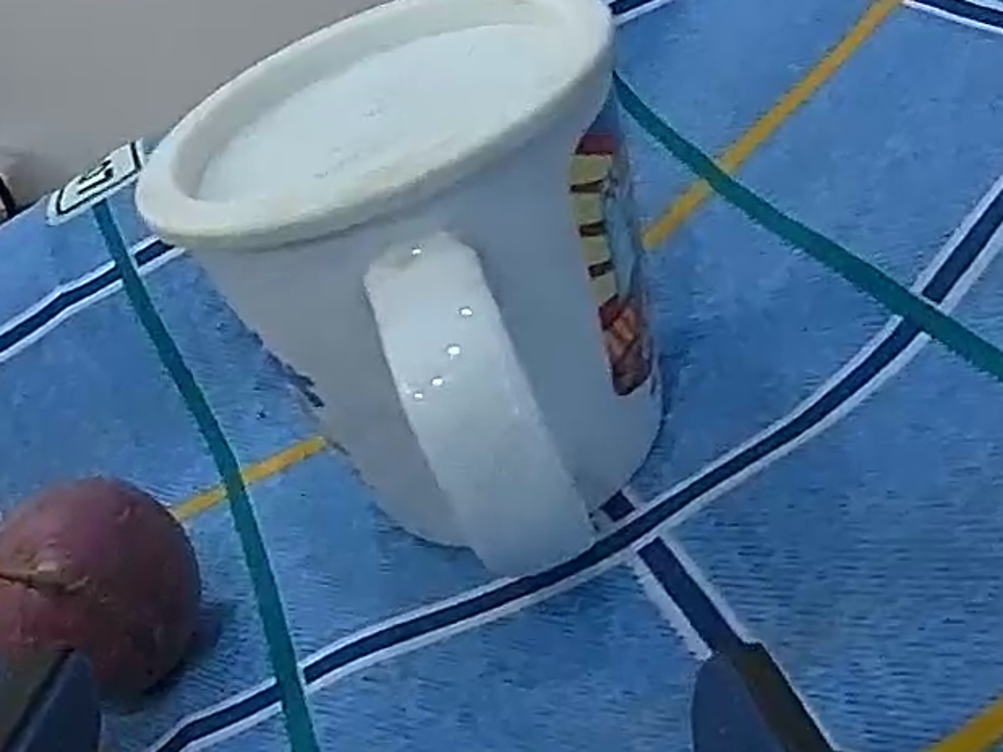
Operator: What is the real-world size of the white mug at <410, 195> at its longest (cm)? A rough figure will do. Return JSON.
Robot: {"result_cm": 12}
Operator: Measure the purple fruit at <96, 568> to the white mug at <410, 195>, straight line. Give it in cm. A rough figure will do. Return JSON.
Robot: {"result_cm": 10}
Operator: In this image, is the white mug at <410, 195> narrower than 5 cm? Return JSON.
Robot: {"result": false}
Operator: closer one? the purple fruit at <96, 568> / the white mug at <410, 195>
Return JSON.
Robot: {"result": "white mug"}
